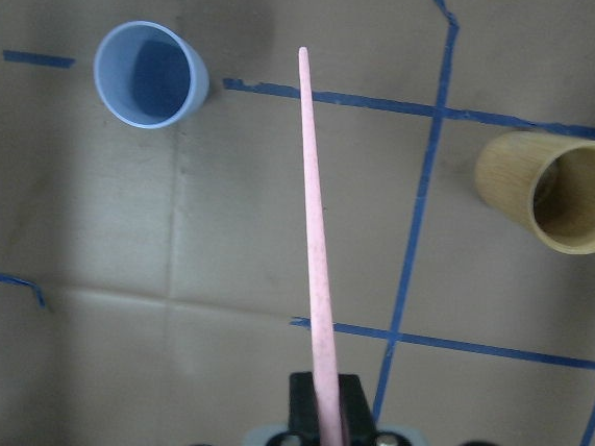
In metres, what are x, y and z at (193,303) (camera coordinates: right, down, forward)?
(-0.115, 0.089, 0.528)

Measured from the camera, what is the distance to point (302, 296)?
1.699ft

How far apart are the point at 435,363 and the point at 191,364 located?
0.27 meters

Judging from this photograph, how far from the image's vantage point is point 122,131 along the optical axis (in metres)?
0.49

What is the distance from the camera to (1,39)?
1.544 ft

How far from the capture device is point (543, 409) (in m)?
0.53

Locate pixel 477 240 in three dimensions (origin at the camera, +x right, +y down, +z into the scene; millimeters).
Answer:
(183, 17, 490)

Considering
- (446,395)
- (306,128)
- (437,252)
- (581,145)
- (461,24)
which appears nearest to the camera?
(306,128)

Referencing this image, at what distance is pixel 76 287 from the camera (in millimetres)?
533

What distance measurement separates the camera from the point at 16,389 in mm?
572

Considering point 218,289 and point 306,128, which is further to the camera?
point 218,289

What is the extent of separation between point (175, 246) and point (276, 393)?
204 mm

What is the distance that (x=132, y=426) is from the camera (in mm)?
575

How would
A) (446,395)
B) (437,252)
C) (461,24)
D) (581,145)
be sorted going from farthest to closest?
1. (446,395)
2. (437,252)
3. (461,24)
4. (581,145)

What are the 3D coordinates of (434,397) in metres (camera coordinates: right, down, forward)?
(0.153, 0.195, 0.539)

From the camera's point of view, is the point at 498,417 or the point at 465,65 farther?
the point at 498,417

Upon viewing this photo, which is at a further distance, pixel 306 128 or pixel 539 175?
pixel 539 175

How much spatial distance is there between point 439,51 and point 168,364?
1.435ft

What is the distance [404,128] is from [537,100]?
0.407ft

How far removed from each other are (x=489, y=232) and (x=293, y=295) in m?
0.21

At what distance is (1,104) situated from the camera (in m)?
0.49

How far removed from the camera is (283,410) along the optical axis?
555 millimetres

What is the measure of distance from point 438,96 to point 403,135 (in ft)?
0.16
